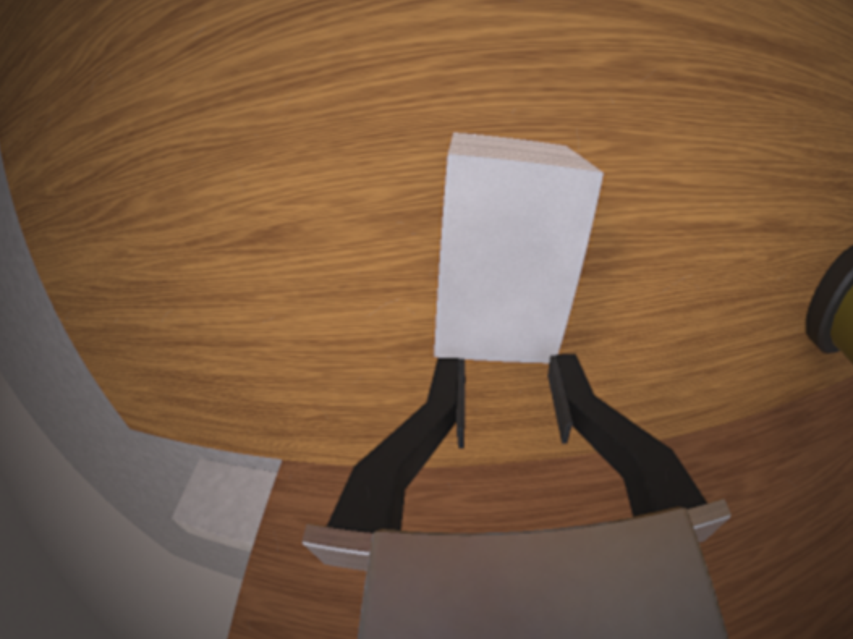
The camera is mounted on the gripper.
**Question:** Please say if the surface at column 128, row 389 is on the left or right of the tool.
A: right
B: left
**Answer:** B

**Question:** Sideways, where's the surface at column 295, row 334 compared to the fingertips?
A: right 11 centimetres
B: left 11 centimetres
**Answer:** B

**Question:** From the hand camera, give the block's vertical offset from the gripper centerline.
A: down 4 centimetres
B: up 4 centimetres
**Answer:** B

